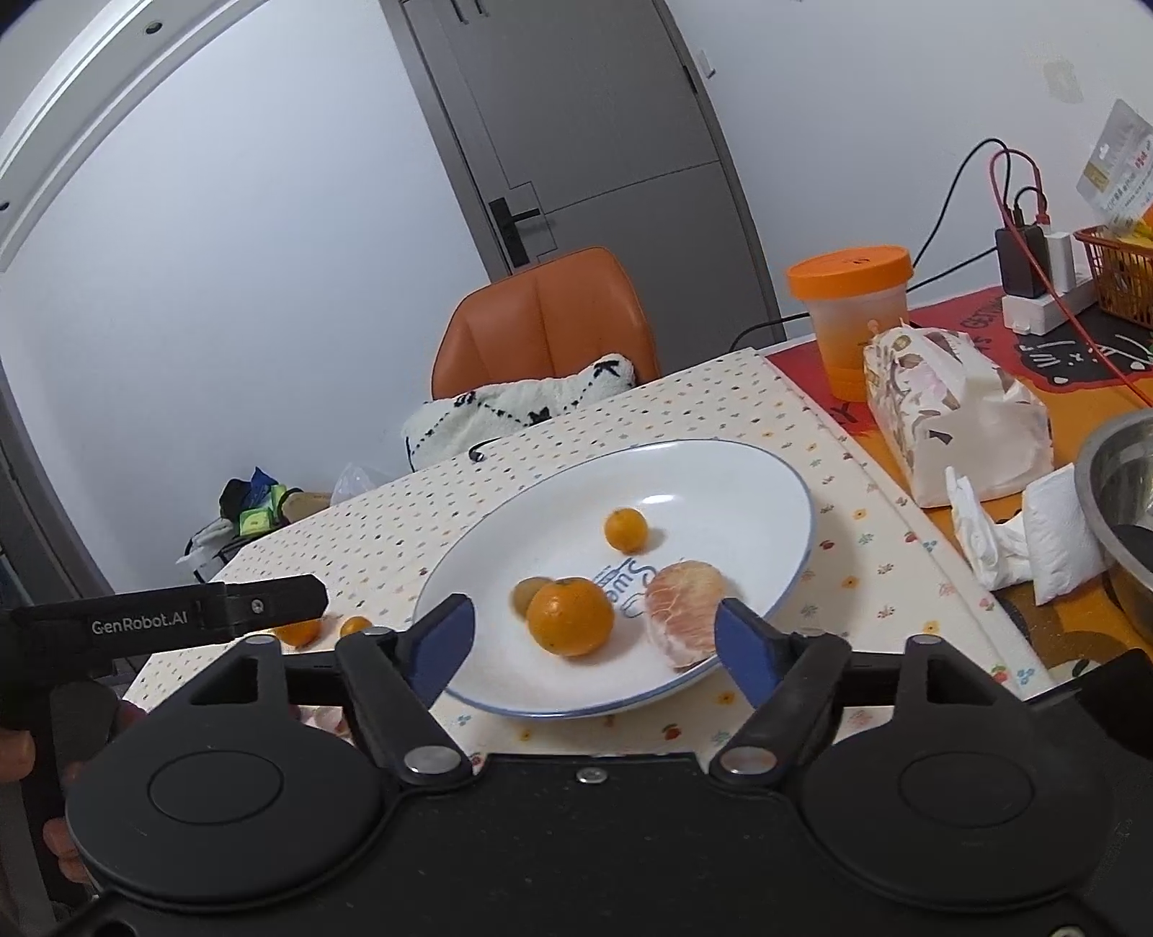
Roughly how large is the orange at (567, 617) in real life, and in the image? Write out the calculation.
Physical size: about 3.9 cm
Opposite edges: (527, 617), (614, 617)
Size in the image = 614 - 527 = 87 px
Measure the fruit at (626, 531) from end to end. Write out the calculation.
Physical size: about 2.5 cm
Opposite edges: (626, 508), (626, 553)
Size in the image = 553 - 508 = 45 px
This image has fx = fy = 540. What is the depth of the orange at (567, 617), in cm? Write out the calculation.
Distance = focal length * physical size / size in the image = 540 * 3.9 / 87 = 24.2 cm
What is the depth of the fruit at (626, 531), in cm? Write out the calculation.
Distance = focal length * physical size / size in the image = 540 * 2.5 / 45 = 30.0 cm
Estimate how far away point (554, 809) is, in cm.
5.0
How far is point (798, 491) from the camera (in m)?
0.239
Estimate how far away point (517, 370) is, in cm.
103.6
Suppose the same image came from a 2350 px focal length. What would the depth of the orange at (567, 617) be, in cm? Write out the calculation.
Distance = focal length * physical size / size in the image = 2350 * 3.9 / 87 = 105.3 cm
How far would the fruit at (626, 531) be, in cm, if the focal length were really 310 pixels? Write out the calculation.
Distance = focal length * physical size / size in the image = 310 * 2.5 / 45 = 17.2 cm
